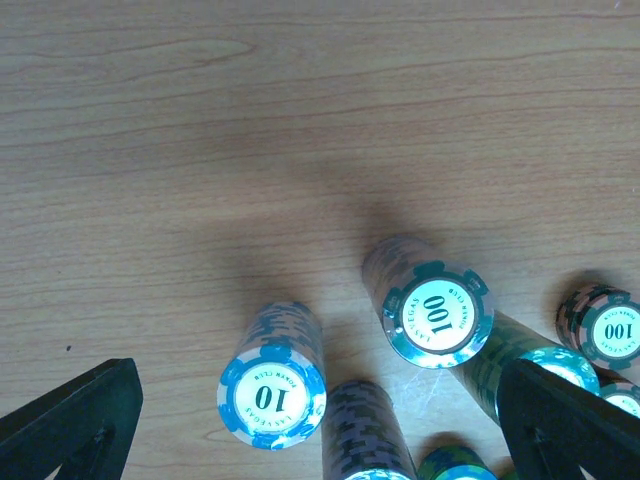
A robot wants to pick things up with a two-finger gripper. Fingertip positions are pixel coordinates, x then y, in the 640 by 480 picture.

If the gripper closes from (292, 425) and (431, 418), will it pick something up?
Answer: No

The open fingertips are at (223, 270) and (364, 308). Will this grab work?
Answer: No

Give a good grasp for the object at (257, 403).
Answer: [[208, 350], [348, 378]]

